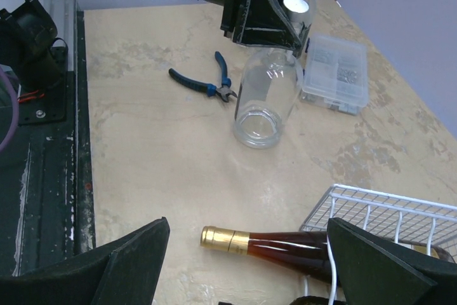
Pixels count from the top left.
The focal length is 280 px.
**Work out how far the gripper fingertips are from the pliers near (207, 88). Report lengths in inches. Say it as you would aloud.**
Seventeen inches.

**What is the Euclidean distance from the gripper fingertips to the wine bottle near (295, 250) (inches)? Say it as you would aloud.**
Nine inches.

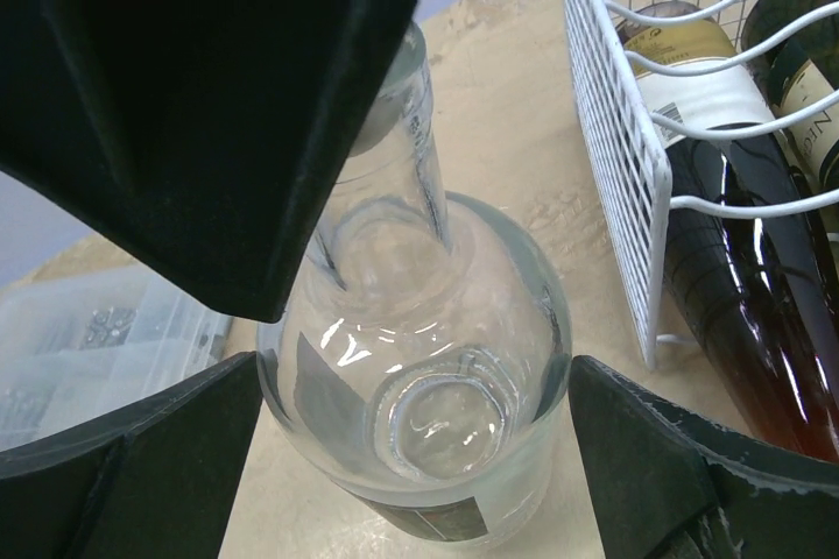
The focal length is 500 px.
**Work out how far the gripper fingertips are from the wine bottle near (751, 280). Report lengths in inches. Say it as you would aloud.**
Six inches.

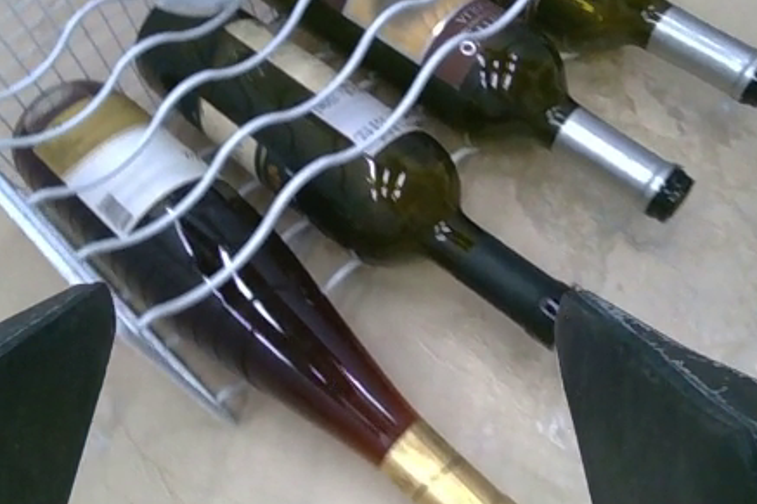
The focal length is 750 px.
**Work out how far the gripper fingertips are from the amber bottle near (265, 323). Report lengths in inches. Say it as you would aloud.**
Eight inches.

